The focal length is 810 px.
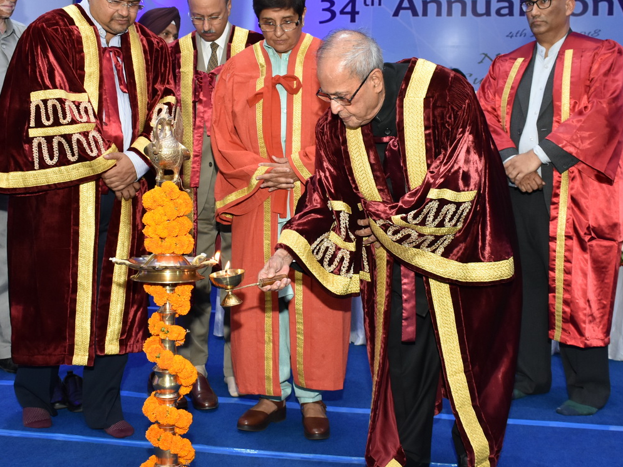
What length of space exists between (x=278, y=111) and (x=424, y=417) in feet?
4.67

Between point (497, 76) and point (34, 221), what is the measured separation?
94.2 inches

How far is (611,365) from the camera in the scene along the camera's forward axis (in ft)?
15.6

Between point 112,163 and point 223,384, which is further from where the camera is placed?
point 223,384

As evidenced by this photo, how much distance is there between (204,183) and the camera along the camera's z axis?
4095 millimetres

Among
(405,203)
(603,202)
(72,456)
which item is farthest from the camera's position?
(603,202)

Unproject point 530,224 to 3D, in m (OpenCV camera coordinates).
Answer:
(1.09, -0.05, 4.02)

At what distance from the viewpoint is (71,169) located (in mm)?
3151

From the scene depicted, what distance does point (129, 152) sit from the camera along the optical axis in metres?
3.24

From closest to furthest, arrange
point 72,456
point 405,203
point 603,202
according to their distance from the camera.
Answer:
point 405,203 → point 72,456 → point 603,202

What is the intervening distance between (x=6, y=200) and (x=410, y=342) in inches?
95.9

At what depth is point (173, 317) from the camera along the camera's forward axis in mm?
2533

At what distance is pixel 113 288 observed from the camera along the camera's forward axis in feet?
10.9

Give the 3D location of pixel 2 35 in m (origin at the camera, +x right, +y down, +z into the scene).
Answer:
(-1.62, -1.04, 4.17)

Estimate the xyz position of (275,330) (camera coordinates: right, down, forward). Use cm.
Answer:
(-15, 42, 349)

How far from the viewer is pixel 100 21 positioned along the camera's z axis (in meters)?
3.20

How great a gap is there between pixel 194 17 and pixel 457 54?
26.6 feet

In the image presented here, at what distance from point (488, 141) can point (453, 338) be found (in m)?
0.68

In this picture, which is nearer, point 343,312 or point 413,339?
point 413,339

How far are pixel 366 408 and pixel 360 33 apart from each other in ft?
6.35

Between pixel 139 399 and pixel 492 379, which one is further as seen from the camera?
pixel 139 399

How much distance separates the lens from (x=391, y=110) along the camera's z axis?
2.65 metres

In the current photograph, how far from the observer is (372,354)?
294cm
